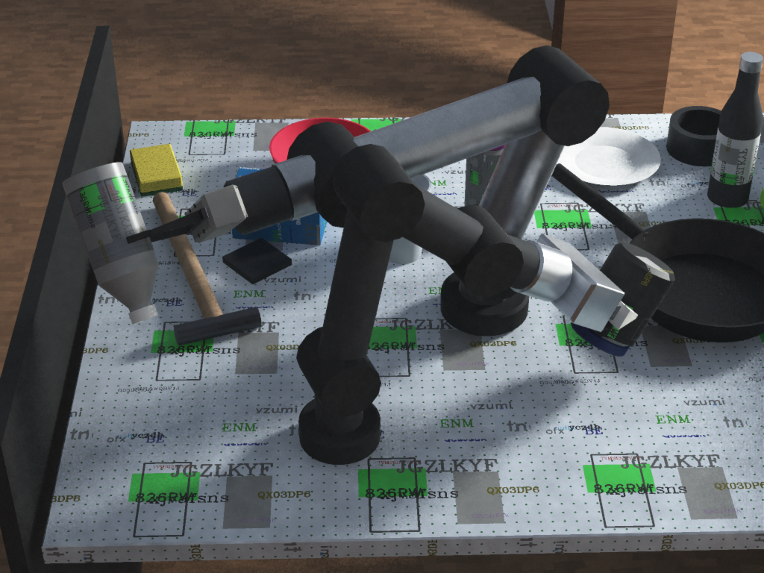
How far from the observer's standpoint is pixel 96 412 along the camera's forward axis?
178.2 centimetres

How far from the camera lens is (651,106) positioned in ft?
11.485

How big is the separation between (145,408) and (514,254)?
50.0 cm

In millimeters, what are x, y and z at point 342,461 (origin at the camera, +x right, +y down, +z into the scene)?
(-46, 204, 1701)

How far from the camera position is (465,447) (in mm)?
1733

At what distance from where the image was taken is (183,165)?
2220 millimetres

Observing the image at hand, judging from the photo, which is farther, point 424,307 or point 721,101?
point 721,101

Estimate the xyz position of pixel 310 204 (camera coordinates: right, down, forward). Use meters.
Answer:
(-0.081, -0.093, 1.668)

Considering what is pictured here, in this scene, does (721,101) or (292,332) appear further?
(721,101)

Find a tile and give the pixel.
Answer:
(257,260)

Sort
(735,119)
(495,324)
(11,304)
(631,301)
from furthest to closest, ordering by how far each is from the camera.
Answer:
(11,304), (735,119), (495,324), (631,301)

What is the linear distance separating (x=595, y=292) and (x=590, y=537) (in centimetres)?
27.9

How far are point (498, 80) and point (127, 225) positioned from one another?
2317mm

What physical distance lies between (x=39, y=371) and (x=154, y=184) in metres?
0.522

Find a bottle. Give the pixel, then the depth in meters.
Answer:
(738, 138), 2.059 meters

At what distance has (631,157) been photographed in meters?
2.231

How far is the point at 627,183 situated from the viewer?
2151 mm

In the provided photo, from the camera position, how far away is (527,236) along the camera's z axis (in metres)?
2.072

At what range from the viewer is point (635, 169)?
2201 millimetres
